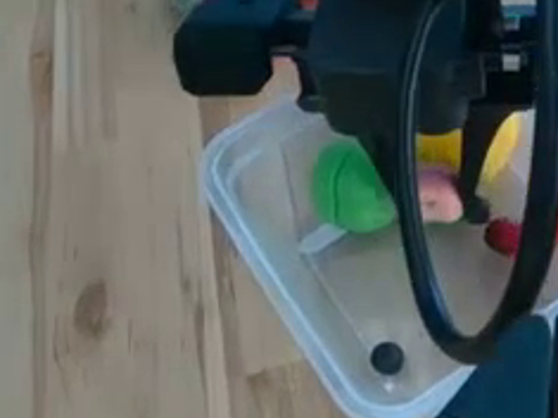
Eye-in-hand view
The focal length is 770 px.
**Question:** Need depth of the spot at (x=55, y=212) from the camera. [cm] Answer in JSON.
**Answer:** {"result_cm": 47.0}

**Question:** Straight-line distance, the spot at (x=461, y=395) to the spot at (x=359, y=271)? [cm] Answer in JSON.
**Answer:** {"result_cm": 32.4}

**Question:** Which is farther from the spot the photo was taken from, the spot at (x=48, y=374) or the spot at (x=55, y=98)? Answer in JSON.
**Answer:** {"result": "spot at (x=55, y=98)"}

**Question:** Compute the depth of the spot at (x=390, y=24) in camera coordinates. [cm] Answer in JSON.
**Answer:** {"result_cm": 23.0}

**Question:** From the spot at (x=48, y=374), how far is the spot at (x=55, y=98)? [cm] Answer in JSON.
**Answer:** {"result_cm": 17.9}

